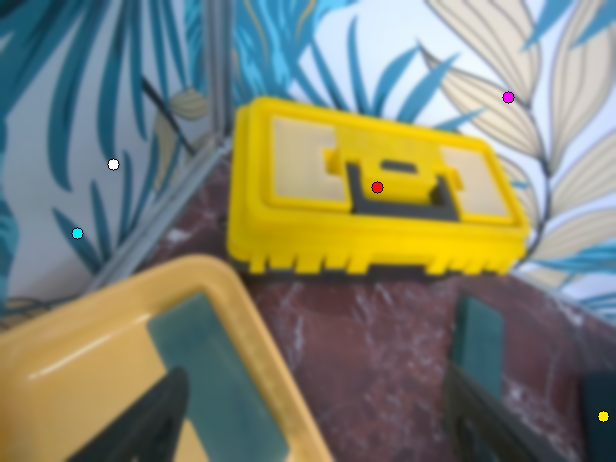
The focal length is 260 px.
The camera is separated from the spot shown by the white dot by 32.0 cm.
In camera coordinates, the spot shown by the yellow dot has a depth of 37.9 cm.
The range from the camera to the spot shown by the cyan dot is 31.0 cm.
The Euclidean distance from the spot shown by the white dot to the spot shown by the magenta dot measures 50.6 cm.
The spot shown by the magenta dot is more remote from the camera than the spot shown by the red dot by 5.2 cm.
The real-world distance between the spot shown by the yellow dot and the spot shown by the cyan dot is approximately 76.5 cm.
